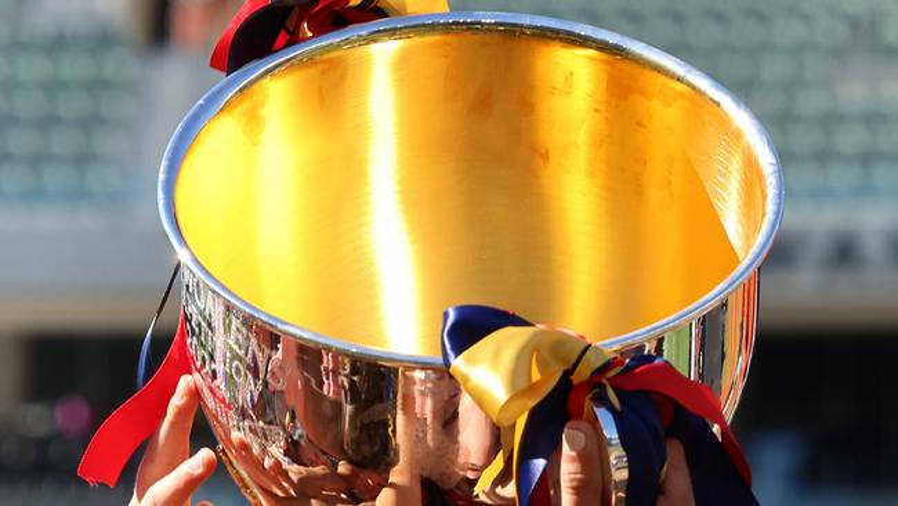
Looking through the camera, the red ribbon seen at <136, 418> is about 130 centimetres away.
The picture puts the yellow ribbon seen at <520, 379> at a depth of 110 centimetres.
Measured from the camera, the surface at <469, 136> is 139 centimetres away.
